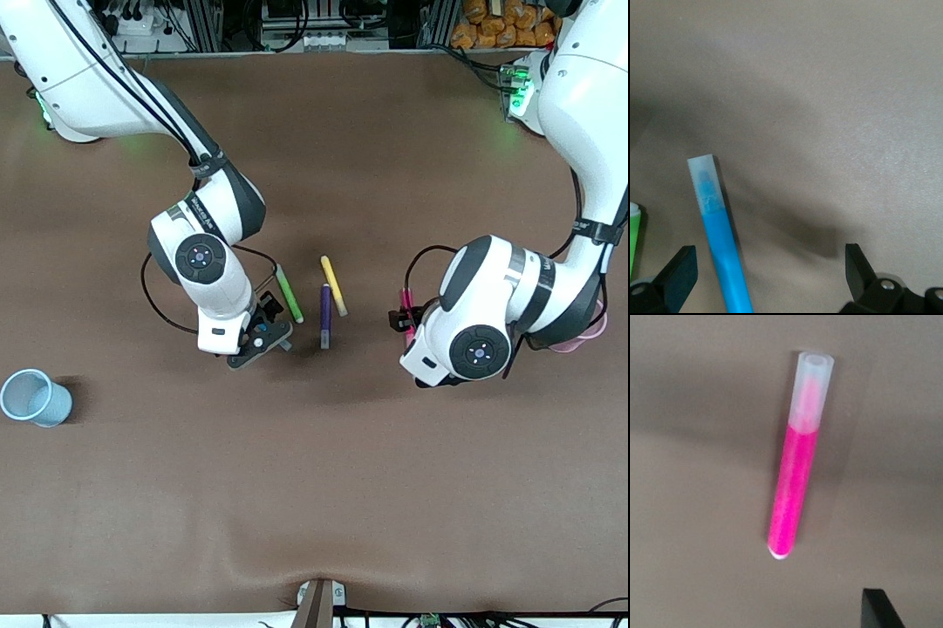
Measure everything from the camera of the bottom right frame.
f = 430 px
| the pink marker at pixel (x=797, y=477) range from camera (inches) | 8.8 |
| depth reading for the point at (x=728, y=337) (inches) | 7.2 |
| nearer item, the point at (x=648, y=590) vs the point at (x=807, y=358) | point at (x=807, y=358) |
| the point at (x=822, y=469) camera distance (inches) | 9.1 |
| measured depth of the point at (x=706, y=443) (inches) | 8.8 |
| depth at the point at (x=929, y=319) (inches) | 6.9 |
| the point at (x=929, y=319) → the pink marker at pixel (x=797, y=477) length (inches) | 3.8 |
